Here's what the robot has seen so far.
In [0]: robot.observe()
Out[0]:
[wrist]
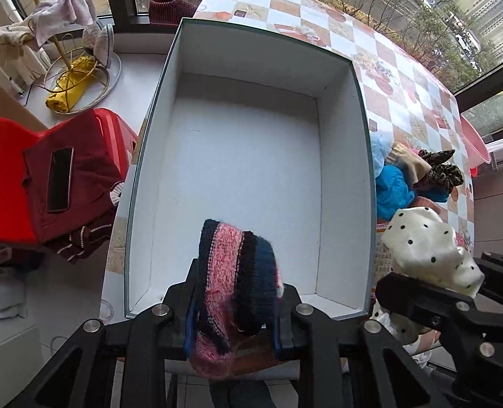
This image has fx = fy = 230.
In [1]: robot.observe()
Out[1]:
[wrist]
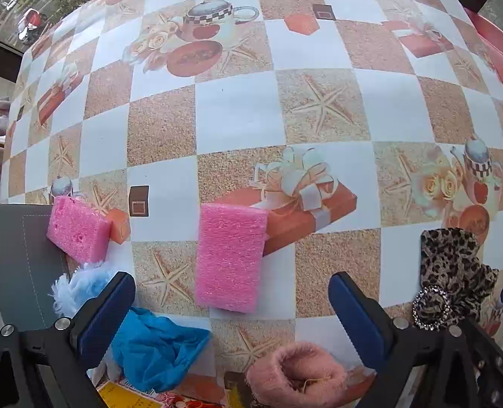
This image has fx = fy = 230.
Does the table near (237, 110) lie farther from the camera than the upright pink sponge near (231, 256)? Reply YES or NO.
YES
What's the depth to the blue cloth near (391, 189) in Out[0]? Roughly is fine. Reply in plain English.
I'd estimate 27cm.
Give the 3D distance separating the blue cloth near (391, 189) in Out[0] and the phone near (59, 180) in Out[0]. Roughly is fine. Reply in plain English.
66cm or so.
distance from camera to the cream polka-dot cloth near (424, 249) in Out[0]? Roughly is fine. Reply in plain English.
Roughly 8cm.
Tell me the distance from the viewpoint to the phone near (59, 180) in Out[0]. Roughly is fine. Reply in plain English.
Approximately 41cm.
